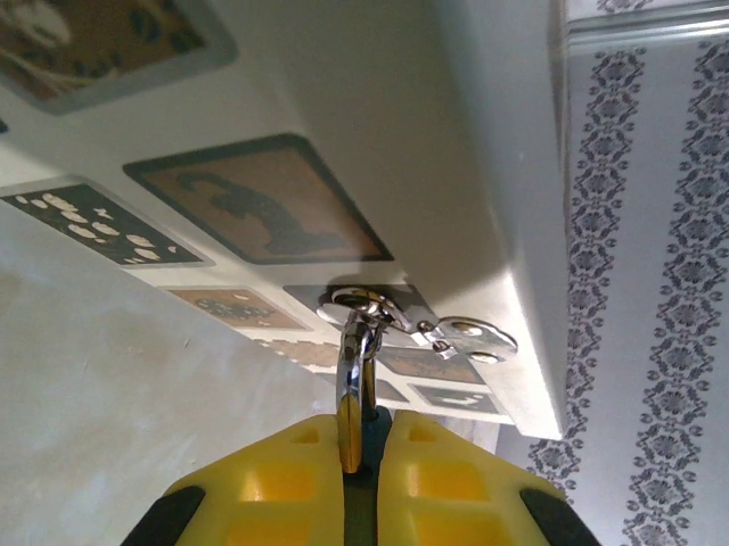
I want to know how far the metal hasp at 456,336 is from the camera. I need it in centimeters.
Maybe 9.0 centimetres.

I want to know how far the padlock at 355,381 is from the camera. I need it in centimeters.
Maybe 8.0 centimetres.

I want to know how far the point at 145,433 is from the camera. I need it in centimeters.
Maybe 13.8 centimetres.

